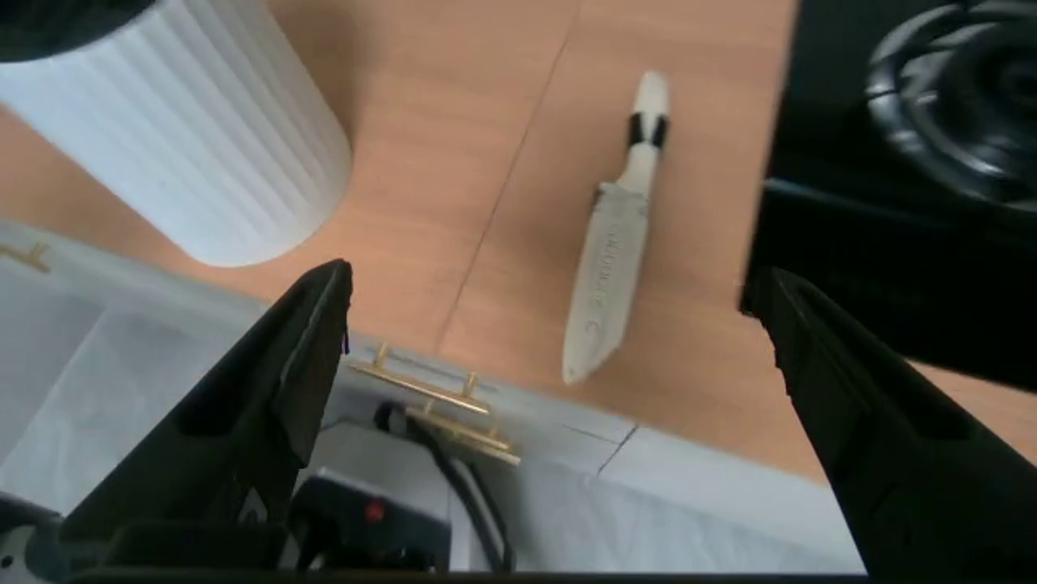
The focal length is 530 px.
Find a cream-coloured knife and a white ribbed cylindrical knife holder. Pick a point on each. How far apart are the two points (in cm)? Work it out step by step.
Cream-coloured knife: at (619, 237), depth ~ 39.0 cm
White ribbed cylindrical knife holder: at (179, 122), depth ~ 29.1 cm
Gap in the image plane ~ 26.6 cm
Depth gap = 39.0 - 29.1 = 9.9 cm
Straight-line distance = sqrt(gap in the image plane**2 + depth gap**2) = sqrt(26.6**2 + 9.9**2) = 28.4 cm
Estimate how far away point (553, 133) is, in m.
0.444
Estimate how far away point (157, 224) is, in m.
0.368
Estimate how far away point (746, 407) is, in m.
0.362
